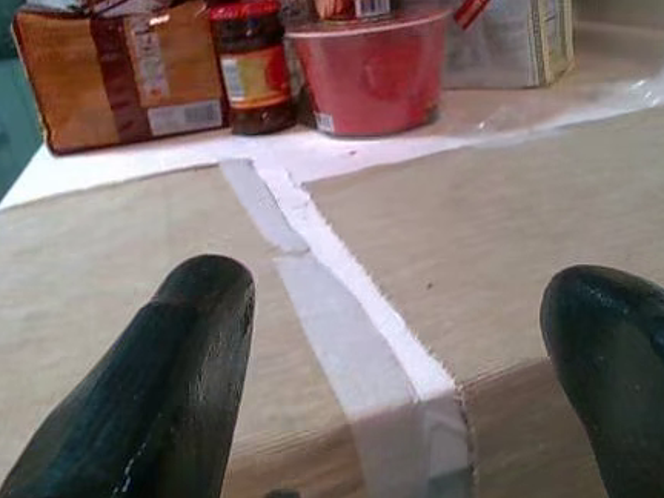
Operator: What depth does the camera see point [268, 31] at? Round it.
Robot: Roughly 53 centimetres.
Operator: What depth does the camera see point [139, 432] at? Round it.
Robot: Roughly 6 centimetres.
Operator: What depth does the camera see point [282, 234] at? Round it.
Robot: Roughly 35 centimetres.
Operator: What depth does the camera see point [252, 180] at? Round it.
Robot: Roughly 44 centimetres.
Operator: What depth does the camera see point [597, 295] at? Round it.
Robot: Roughly 9 centimetres.
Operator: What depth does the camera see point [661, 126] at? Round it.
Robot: Roughly 41 centimetres.
